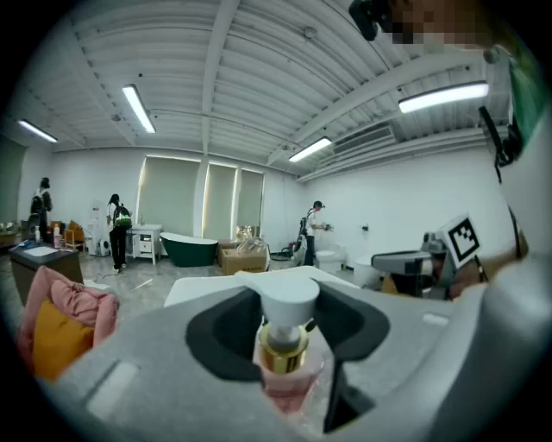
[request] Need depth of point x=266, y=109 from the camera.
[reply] Close to 176.9 cm.
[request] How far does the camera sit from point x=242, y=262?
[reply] Maybe 212.9 cm.
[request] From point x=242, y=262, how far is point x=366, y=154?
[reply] I'd say 316.6 cm.
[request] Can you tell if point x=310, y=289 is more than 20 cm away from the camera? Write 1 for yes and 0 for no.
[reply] 0
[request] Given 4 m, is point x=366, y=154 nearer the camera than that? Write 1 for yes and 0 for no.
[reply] 1
